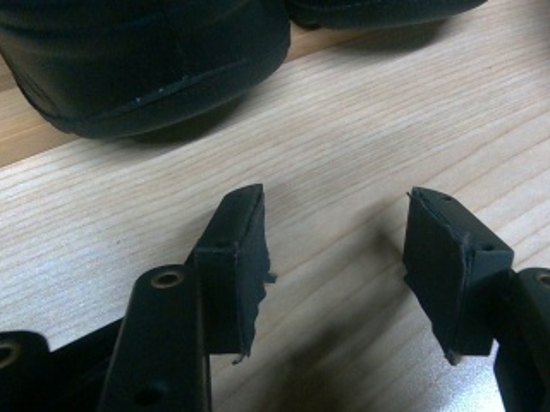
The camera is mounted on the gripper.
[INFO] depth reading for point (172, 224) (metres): 0.116
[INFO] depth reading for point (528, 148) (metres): 0.121
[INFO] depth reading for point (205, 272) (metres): 0.072
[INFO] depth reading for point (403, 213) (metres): 0.114
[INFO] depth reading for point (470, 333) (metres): 0.067
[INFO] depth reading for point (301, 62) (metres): 0.142
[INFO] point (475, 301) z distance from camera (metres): 0.066
